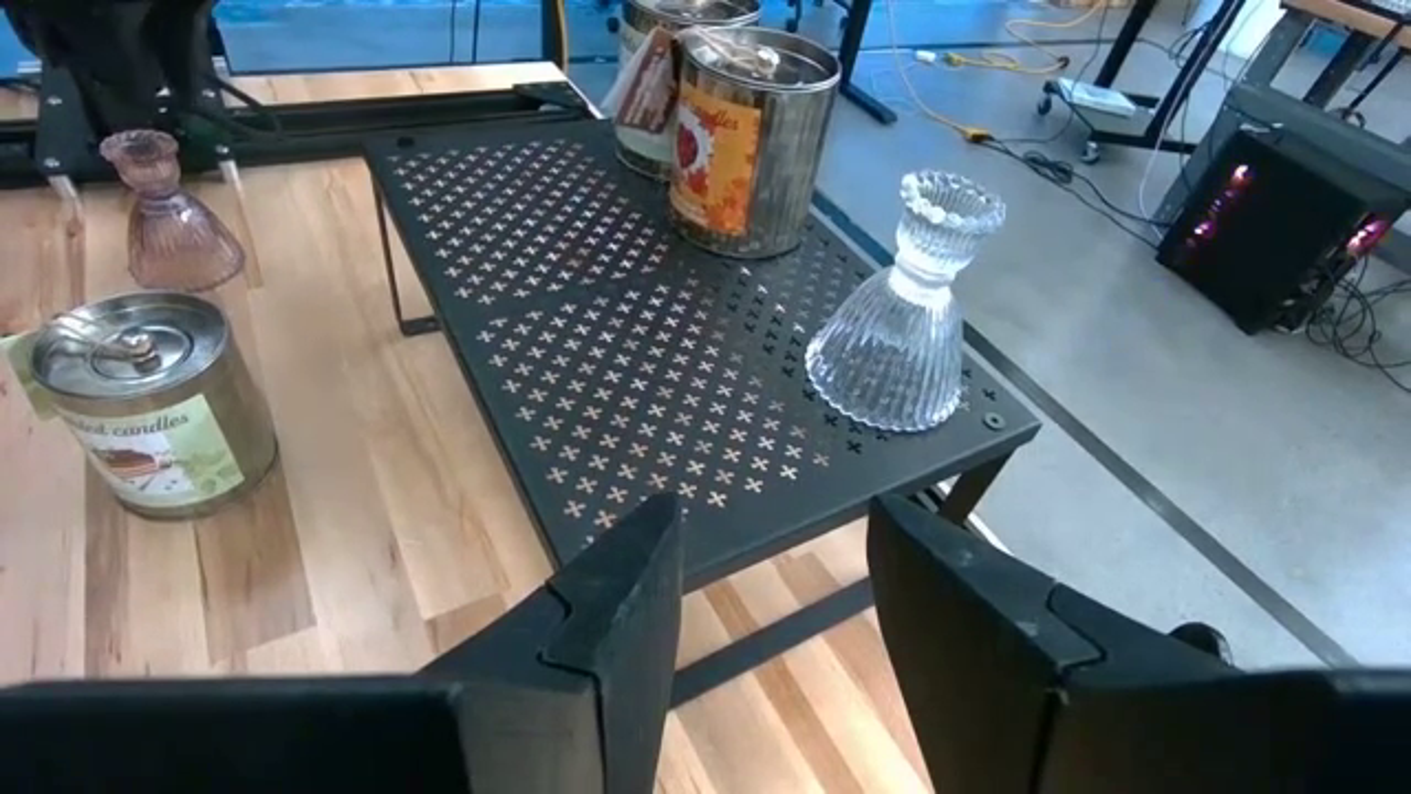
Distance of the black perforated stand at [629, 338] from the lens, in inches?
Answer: 12.2 inches
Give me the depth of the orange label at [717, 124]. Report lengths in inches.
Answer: 12.7 inches
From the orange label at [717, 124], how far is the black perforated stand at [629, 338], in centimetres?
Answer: 10.6 centimetres
